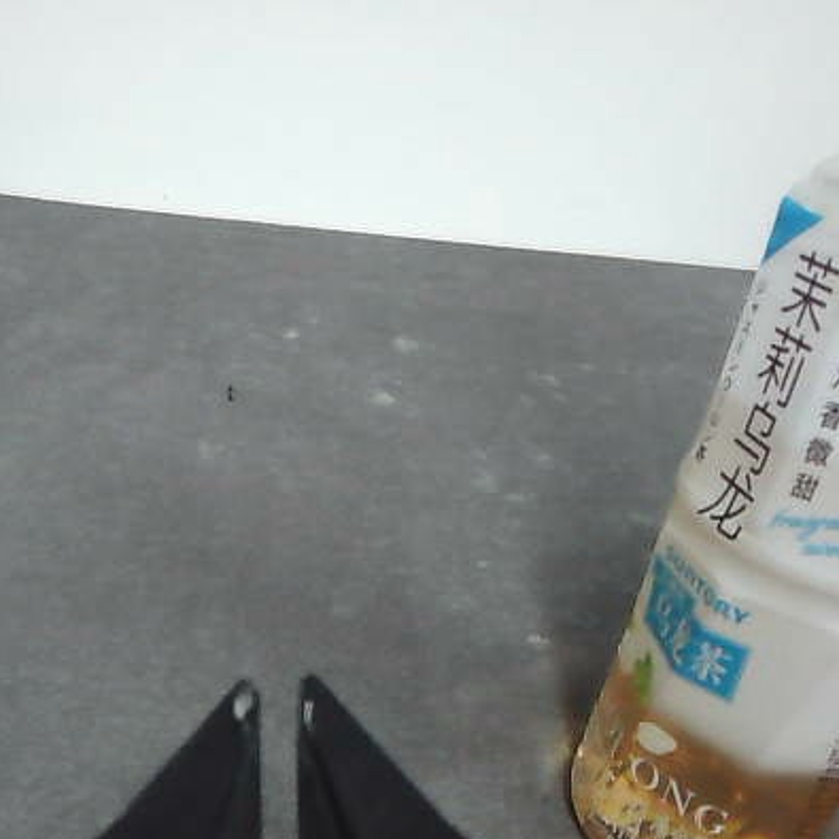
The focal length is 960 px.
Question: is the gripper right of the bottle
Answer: no

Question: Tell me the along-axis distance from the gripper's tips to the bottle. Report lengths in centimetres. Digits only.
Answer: 7.1

